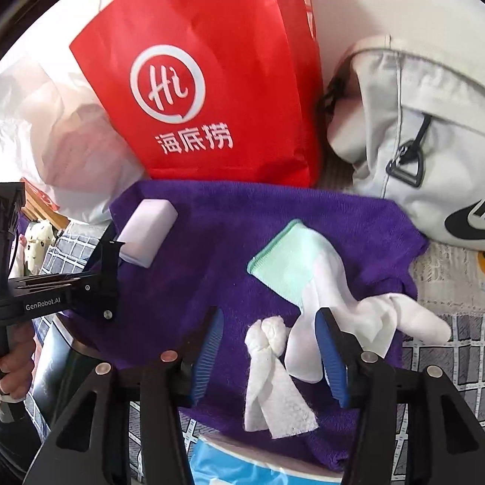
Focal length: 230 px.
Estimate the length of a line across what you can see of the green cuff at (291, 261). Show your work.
Actual size ≈ 6.4 cm
Endpoints: (272, 290), (313, 230)
Size in pixels = √((313 - 272)² + (290 - 230)²) = 73 px
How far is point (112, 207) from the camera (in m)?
0.26
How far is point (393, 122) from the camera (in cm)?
14.5
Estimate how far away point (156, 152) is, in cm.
23.2
